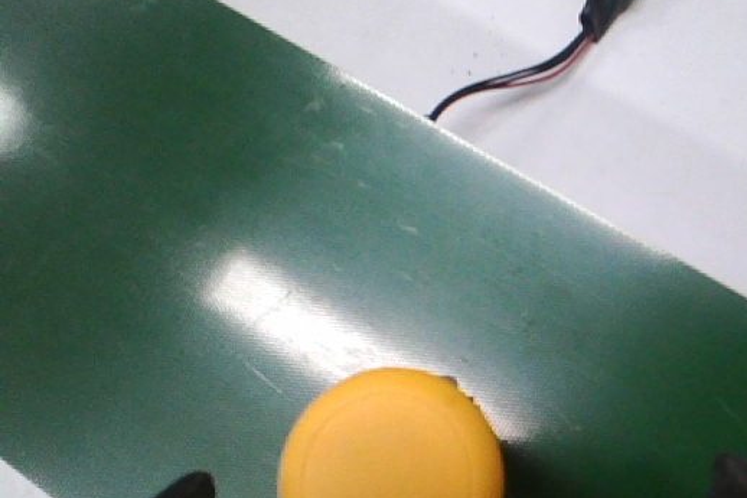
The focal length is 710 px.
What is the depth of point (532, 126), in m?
0.284
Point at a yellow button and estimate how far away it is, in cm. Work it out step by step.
Pixel: (392, 468)
Endpoints: (279, 485), (502, 485)
Size in the image = 502 − 279 = 223 px
True size ≈ 3.8 cm
Depth = focal length × true size / size in the image = 710 × 3.8 / 223 = 12.1 cm
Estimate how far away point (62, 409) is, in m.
0.198
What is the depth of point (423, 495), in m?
0.117
